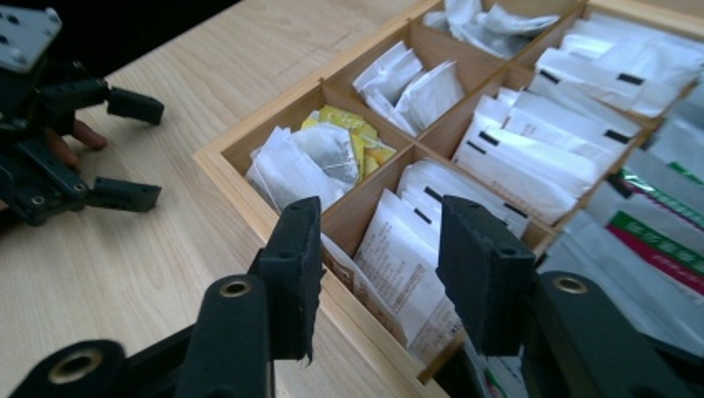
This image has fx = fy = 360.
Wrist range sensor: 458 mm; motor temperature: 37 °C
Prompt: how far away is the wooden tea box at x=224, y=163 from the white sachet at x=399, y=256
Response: 95 mm.

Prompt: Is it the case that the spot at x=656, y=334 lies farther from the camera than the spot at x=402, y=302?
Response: No.

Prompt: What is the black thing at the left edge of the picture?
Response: A robot gripper

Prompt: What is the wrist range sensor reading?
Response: 458 mm

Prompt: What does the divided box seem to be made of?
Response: It seems to be made of light-coloured wood.

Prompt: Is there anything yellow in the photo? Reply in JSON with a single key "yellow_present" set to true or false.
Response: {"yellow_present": true}

